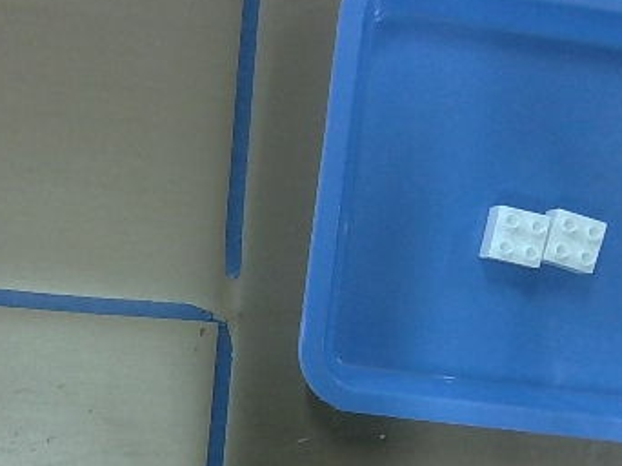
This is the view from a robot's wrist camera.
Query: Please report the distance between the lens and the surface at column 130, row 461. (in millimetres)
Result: Approximately 503 mm
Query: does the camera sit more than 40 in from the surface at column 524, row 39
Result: Nope
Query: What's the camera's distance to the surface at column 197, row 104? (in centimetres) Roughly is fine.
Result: Approximately 52 cm
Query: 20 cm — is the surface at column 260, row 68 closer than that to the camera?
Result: Nope
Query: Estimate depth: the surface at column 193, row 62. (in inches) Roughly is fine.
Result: Approximately 20 in
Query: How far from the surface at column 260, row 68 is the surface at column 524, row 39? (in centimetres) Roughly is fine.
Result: Approximately 16 cm
